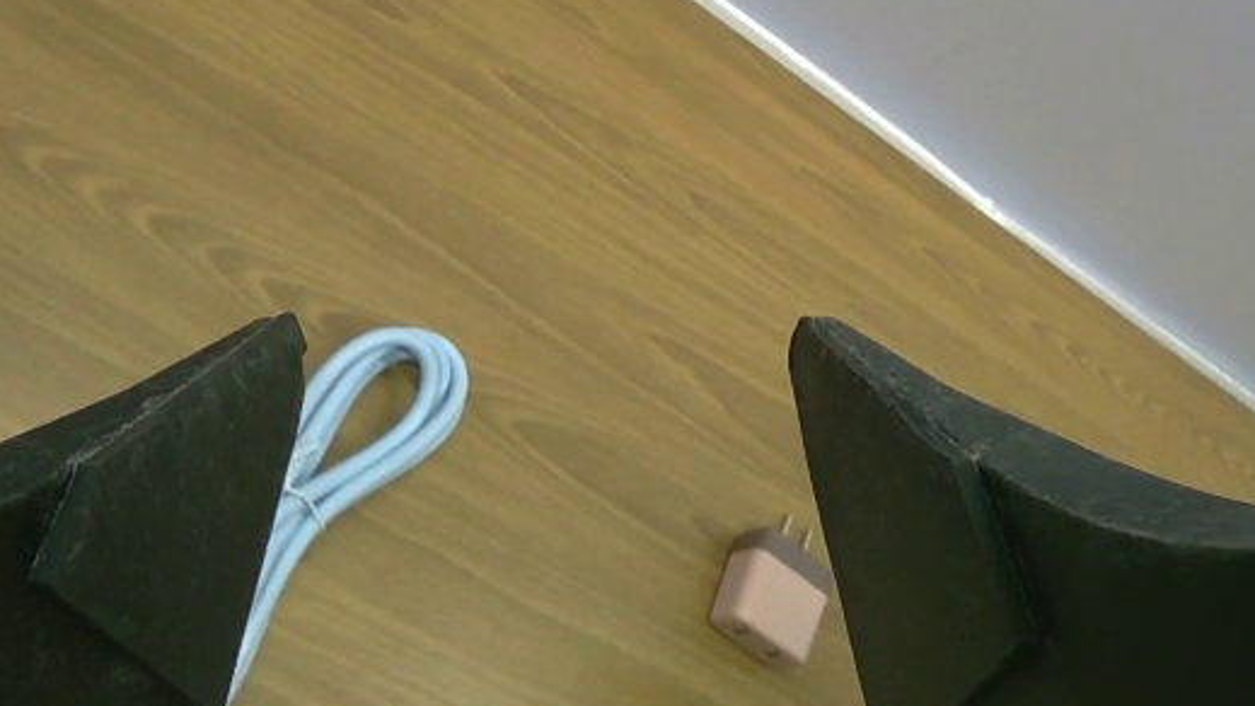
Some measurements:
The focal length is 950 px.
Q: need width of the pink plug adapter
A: About 1.7 inches.
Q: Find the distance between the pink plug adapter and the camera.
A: Looks like 15.7 inches.
